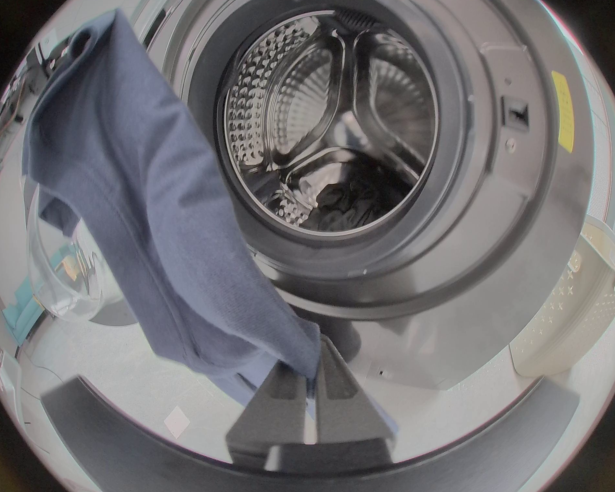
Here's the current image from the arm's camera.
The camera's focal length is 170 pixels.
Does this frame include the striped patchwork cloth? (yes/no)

No

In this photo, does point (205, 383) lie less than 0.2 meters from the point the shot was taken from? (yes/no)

No

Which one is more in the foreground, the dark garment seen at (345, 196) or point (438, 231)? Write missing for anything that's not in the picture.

point (438, 231)

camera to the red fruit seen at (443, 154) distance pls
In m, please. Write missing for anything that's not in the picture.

missing

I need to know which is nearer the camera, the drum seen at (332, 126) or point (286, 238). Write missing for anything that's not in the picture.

point (286, 238)

